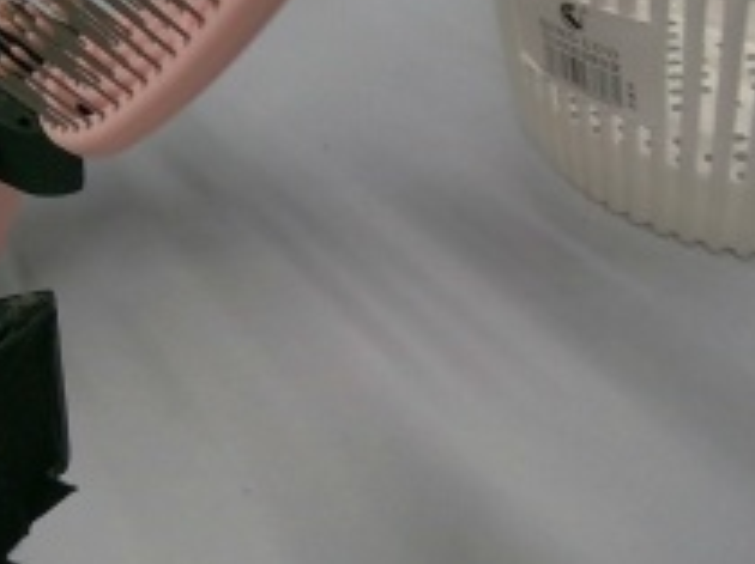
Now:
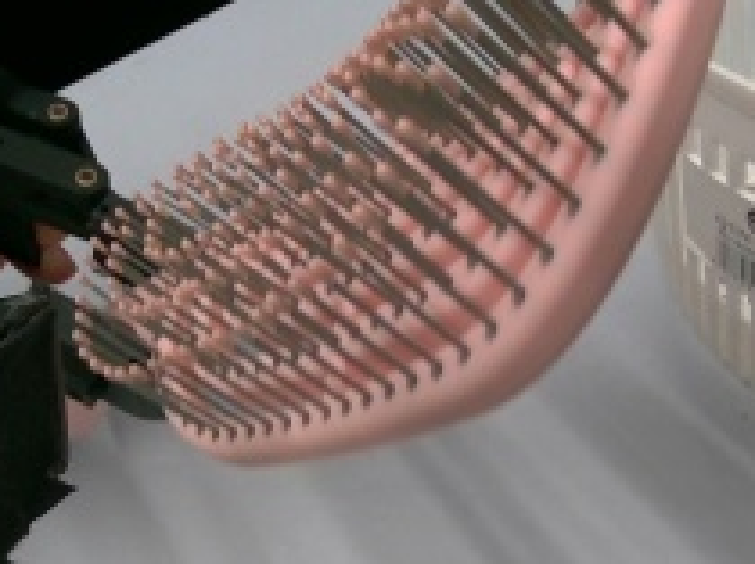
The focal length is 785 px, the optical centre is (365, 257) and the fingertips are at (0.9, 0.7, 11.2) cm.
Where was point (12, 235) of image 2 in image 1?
out of view
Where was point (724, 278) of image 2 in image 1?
[555, 84]
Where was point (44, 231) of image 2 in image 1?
out of view
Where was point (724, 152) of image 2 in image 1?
out of view
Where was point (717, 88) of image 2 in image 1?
out of view
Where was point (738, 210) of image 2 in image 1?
[553, 6]
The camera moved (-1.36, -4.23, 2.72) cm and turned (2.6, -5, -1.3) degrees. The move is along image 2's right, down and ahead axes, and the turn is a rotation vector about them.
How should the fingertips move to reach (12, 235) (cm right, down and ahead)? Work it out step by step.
Same point in image 1: out of view, so can't triangulate
Depth ≈ 19.3 cm
Right of the camera = (x - centre x) · depth / focal length = (12 - 365) · 19.3 / 785 = -8.7 cm
Down from the camera = (y - centre y) · depth / focal length = (235 - 257) · 19.3 / 785 = -0.5 cm
Offset = (right, down, depth) - fingertips = (-8.7, -0.5, 19.3) - (0.9, 0.7, 11.2) = (-9.6, -1.2, 8.1) cm
Between the fingers? no
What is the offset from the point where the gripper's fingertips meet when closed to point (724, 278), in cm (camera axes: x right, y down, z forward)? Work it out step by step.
Same point in image 1: (555, 84)
Lens distortion: small
Corrected for the turn = (555, 84) rotated by (-2.6, 5, 1.3) degrees = (631, 122)
Disparity in y = 122 - 278 = -156 px
Pixels from centre = 122 - 257 = -135 px
Depth = (focal length · move down - pixels from centre · move ahead) / disparity = (785 · (-4.23) - (-135) · 2.72) / (-156) = (-3320.55 - (-367.2)) / (-156) = -2953.35 / (-156) = 18.9 cm
Right of the camera = (x - centre x) · depth / focal length = (724 - 365) · 18.9 / 785 = 8.6 cm
Down from the camera = (y - centre y) · depth / focal length = (278 - 257) · 18.9 / 785 = 0.5 cm
Offset = (right, down, depth) - fingertips = (8.6, 0.5, 18.9) - (0.9, 0.7, 11.2) = (7.7, -0.2, 7.7) cm
Between the fingers? no
